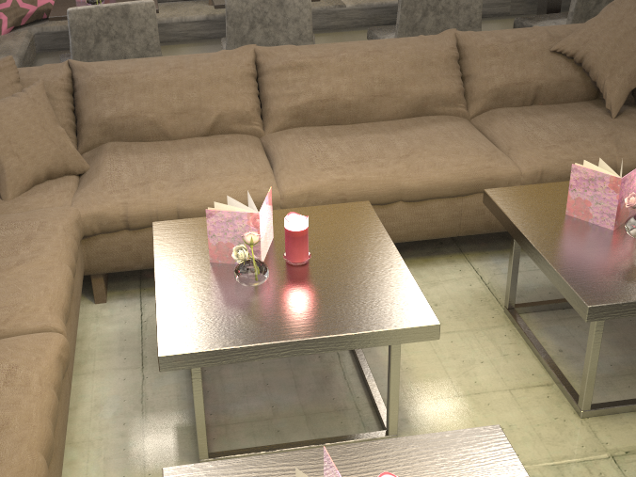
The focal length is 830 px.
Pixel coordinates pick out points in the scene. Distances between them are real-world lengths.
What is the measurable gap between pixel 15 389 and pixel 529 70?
2.23 meters

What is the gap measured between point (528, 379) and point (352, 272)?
66cm

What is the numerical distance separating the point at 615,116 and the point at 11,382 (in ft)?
7.62

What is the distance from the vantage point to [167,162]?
2.87m

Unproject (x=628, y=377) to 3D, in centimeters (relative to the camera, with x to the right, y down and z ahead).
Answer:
(87, 39, 246)

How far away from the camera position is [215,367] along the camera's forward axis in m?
2.50

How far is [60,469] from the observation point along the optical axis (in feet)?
6.06

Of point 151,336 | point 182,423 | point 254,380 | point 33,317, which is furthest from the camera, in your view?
point 151,336

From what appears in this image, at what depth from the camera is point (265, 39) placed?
3.65 m

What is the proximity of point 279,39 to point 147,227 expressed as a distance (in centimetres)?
137

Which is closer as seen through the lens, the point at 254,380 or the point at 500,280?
the point at 254,380

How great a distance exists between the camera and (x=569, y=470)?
2147mm

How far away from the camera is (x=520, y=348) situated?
258 cm

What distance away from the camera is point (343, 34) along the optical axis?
475 centimetres

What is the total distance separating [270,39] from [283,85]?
26.5 inches

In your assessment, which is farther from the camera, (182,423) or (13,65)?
(13,65)

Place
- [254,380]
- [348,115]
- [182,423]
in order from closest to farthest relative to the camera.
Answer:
[182,423]
[254,380]
[348,115]

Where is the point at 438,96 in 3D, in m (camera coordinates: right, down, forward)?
(0.45, -0.54, 3.15)

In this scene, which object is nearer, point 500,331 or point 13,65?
point 500,331

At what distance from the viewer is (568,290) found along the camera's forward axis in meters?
2.13

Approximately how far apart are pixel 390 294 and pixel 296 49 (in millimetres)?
1349

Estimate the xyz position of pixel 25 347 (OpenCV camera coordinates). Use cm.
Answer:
(-69, 26, 193)

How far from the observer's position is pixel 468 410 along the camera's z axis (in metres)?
2.34
